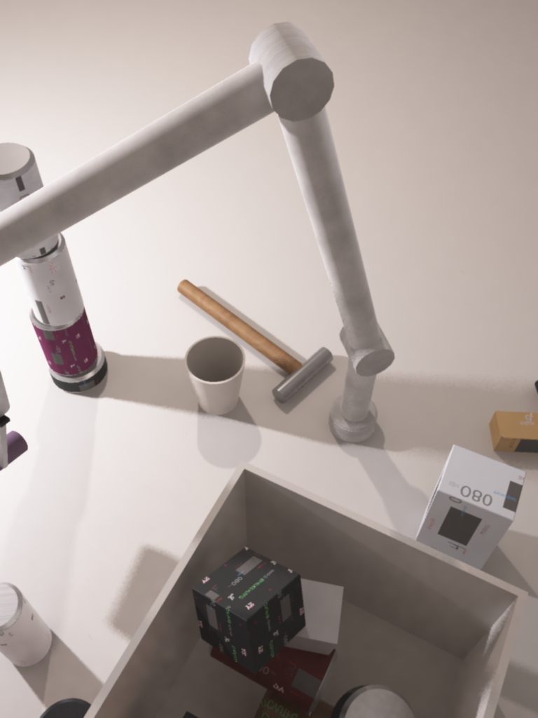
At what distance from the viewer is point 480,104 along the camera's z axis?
1518mm

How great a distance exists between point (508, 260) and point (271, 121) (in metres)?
0.593

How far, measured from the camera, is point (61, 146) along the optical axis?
1.408m

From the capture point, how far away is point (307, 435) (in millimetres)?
989

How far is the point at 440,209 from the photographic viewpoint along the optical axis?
4.262 feet

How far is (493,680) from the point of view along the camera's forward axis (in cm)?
58.6

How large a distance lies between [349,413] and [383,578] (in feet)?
0.869

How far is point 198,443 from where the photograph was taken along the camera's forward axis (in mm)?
979

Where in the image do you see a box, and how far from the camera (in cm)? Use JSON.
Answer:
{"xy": [471, 507], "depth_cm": 75.0}

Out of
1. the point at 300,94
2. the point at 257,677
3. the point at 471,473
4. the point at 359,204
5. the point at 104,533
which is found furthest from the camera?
the point at 359,204

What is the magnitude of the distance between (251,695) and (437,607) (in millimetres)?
234

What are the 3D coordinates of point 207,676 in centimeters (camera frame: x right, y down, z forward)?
(-7.0, 36.4, 78.6)

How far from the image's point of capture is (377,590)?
77.1 cm

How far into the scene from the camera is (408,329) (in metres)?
1.115

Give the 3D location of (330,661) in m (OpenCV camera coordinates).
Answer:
(0.061, 0.301, 0.685)

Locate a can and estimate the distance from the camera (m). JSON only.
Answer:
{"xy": [21, 628], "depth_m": 0.716}

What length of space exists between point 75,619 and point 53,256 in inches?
17.23

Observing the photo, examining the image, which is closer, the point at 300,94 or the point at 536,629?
the point at 300,94

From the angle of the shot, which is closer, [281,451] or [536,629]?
[536,629]
